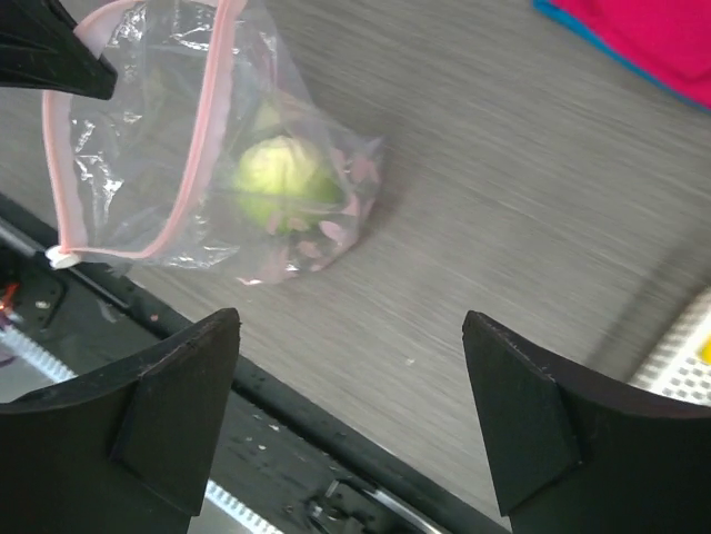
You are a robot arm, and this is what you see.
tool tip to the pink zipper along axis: 15.9 centimetres
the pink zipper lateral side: Left
